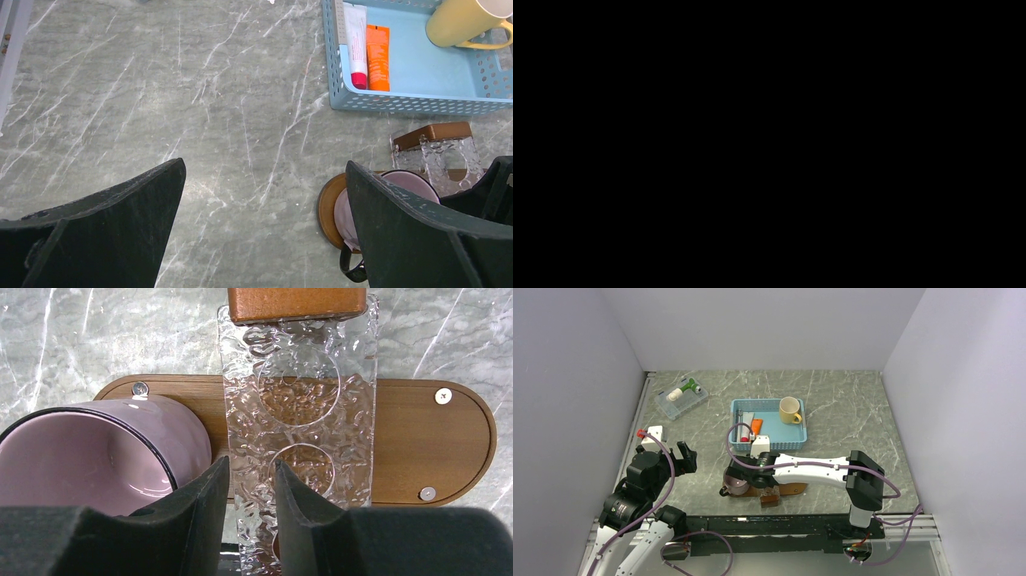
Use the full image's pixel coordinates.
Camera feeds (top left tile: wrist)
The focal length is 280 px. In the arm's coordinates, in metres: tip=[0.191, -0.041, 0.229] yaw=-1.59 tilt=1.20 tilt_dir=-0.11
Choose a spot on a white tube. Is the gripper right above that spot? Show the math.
White tube: at (355, 40)
Going straight down, the gripper lands at: (232, 198)
Offset right in the image ~ 0.172 m
Offset up in the image ~ 0.237 m
Image right, in the arm's axes = (cos(yaw), sin(yaw)) = (cos(-1.59), sin(-1.59)) = (-0.019, -1.000)
Image up, in the arm's axes = (-sin(yaw), cos(yaw)) = (1.000, -0.019)
Move = offset right * image right + offset up * image up = 0.172 * (-0.019, -1.000) + 0.237 * (1.000, -0.019) = (0.234, -0.177) m
Target = tip + move = (0.191, -0.041) + (0.234, -0.177) = (0.425, -0.218) m
Distance to move = sqrt(0.234**2 + (-0.177)**2) = 0.293 m
Lined up (within 0.02 m)? 0.293 >= 0.02, so no
